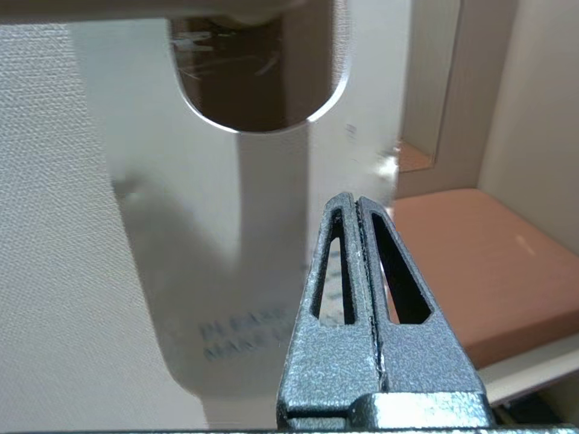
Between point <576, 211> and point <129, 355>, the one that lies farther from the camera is point <576, 211>.
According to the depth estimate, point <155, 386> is 231 millimeters from the camera.
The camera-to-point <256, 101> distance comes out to 152 millimeters.
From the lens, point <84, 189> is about 167 millimeters away.
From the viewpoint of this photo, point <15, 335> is 188 millimeters away.
